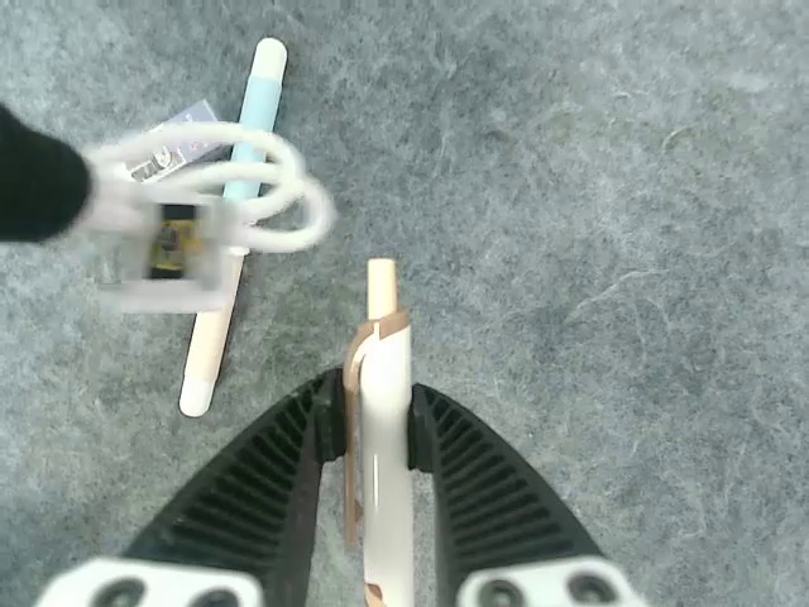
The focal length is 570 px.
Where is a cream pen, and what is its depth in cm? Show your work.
Location: (381, 431)
Endpoints: (347, 432), (406, 432)
Apparent size = 406 − 347 = 59 px
Physical size ≈ 1.3 cm
Distance from the camera = focal length × physical size ÷ apparent size = 570 × 1.3 ÷ 59 = 12.6 cm
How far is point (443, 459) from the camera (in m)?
0.108
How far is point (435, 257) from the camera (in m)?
0.227
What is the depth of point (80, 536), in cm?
22.6
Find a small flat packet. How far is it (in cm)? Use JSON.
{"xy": [192, 148], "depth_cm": 21.5}
